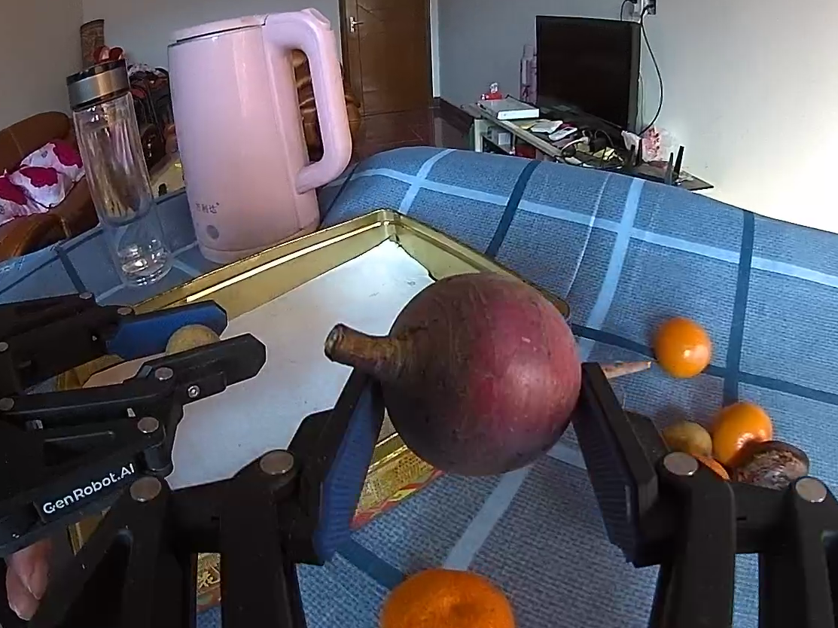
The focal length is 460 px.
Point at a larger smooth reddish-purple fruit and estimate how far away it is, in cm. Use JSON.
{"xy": [479, 375], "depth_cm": 8.9}
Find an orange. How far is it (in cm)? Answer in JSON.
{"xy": [446, 623], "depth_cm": 11.8}
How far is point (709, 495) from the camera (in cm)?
6.2
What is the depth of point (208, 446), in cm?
21.3
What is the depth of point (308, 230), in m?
0.45
